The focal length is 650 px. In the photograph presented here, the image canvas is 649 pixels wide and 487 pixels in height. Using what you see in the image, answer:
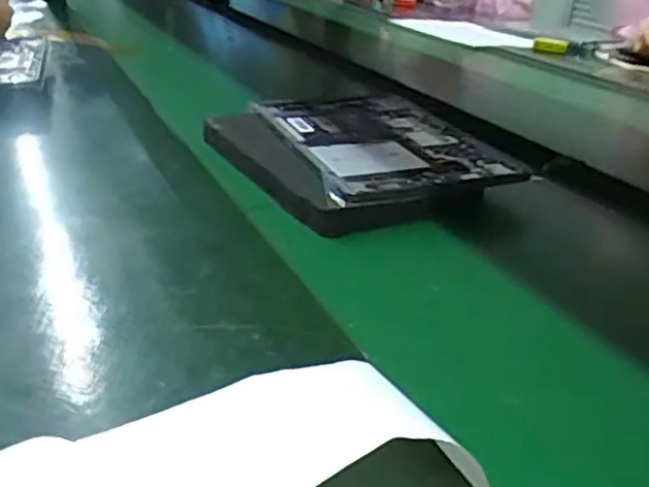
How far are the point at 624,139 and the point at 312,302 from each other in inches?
33.94

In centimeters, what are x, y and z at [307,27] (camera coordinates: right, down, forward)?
(-3.9, -50.6, 152.7)

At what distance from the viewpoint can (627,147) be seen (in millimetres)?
1059

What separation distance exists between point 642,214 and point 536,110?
0.616m

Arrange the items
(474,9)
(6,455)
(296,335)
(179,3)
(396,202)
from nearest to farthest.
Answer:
(6,455)
(296,335)
(396,202)
(179,3)
(474,9)

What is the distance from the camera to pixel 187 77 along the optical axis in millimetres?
1012

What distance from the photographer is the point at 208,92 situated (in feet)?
3.082

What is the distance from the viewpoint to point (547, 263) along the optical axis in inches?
23.57

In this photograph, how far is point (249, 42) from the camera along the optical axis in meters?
1.331

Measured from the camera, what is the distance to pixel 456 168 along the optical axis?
55.3cm

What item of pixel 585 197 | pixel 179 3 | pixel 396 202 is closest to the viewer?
pixel 396 202

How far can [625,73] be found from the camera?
3.726ft

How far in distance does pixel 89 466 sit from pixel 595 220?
454 millimetres

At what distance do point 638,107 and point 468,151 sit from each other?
22.30 inches

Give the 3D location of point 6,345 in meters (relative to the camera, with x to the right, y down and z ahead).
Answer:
(-0.364, 0.116, 0.746)

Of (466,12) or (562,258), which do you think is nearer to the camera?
(562,258)

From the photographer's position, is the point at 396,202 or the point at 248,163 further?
the point at 248,163

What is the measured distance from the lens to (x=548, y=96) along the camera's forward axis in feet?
3.573

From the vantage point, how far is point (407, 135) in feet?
2.059

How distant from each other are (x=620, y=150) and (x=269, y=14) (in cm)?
119.5

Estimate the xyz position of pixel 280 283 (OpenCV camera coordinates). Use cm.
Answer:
(-2.7, 2.4, 39.1)

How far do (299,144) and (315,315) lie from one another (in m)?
0.254

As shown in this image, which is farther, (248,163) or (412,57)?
(412,57)
